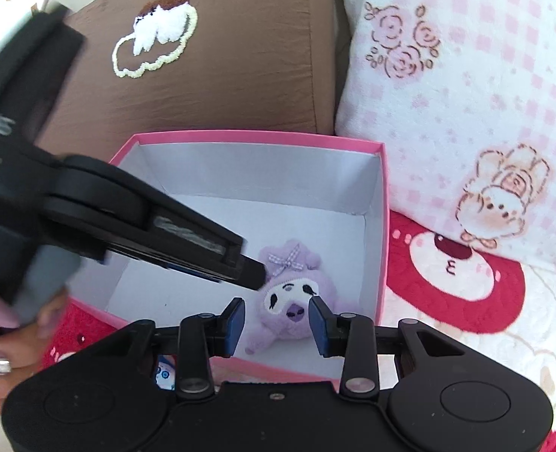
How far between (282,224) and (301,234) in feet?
0.09

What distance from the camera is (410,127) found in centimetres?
23.7

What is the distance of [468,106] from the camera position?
196 millimetres

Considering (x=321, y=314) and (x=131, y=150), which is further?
(x=131, y=150)

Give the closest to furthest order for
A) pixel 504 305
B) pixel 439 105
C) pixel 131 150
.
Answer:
1. pixel 439 105
2. pixel 504 305
3. pixel 131 150

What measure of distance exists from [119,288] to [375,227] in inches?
11.69

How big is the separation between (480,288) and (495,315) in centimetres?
3.7

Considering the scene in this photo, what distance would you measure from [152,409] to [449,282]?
30.4 cm

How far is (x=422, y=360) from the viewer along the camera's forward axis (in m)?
0.06

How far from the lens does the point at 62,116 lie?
1.148ft

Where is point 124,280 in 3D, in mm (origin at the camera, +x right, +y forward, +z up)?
(-190, 305, -65)

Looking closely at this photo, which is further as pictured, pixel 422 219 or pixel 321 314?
pixel 422 219

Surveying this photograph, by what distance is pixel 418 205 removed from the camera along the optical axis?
28.4cm

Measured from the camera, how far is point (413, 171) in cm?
26.1

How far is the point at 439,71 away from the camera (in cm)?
19.0

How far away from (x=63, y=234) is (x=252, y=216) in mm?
260

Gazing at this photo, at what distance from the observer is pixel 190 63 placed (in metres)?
0.25

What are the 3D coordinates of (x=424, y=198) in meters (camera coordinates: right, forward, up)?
(0.159, 0.276, 0.031)

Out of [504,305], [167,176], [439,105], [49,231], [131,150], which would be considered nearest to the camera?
[49,231]

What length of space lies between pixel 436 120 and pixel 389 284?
0.17m

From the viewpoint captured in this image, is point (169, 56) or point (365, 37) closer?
point (365, 37)

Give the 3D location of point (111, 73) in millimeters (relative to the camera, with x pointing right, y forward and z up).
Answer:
(-226, 292, 212)

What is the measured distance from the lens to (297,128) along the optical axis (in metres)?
0.29
